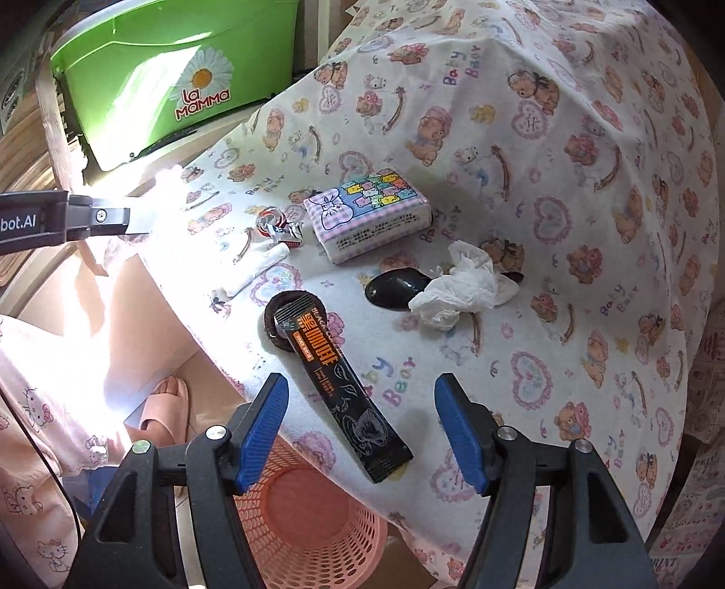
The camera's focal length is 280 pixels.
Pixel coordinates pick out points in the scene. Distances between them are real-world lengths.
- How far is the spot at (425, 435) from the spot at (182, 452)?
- 10.5 cm
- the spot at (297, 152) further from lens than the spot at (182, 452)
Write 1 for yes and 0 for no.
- 1
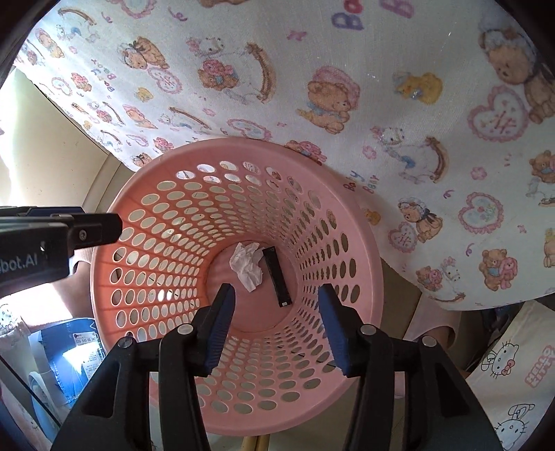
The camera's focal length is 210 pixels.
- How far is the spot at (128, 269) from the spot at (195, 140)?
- 14.8 cm
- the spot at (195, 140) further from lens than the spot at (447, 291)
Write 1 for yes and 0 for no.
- 1
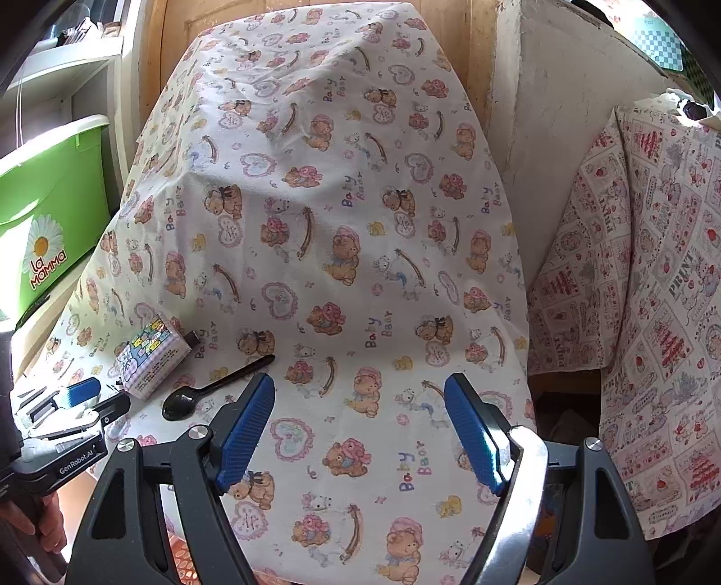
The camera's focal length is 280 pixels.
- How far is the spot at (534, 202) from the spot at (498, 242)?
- 13.7 cm
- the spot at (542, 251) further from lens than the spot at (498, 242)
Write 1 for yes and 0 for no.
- 1
